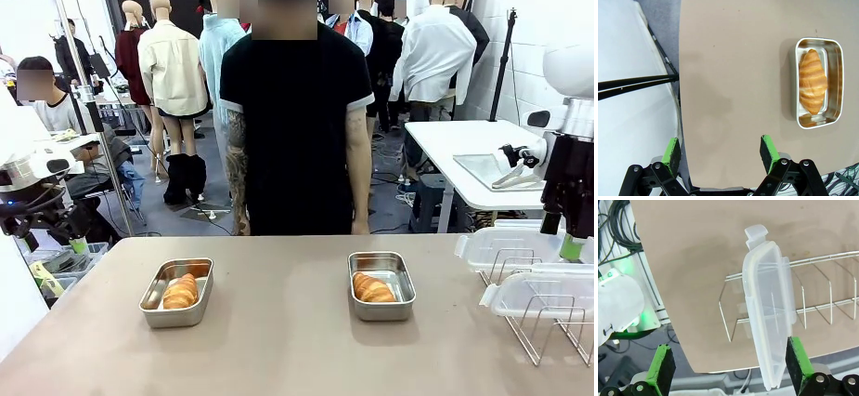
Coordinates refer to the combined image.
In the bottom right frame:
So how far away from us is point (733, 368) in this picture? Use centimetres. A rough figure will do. approximately 43 centimetres
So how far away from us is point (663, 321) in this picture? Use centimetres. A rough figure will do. approximately 60 centimetres
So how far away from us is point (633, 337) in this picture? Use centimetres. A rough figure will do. approximately 58 centimetres
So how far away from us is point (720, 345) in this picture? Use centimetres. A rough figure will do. approximately 41 centimetres
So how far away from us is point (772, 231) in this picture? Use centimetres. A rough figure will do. approximately 32 centimetres
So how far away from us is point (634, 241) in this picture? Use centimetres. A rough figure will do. approximately 51 centimetres
